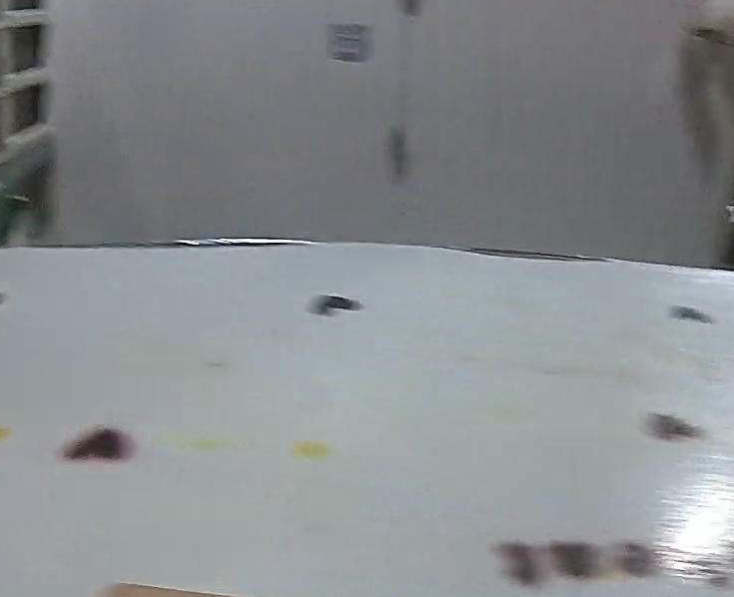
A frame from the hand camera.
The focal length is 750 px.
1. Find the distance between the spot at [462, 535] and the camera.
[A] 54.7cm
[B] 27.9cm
[B]
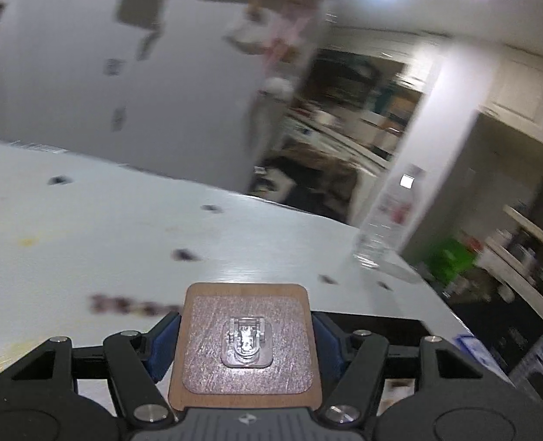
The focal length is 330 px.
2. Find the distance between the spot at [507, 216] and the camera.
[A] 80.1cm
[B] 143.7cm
[B]
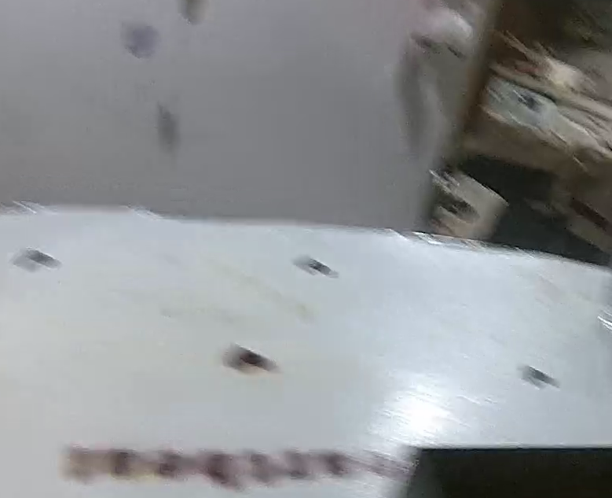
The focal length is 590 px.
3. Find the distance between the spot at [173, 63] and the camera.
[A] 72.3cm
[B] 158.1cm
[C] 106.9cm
[C]
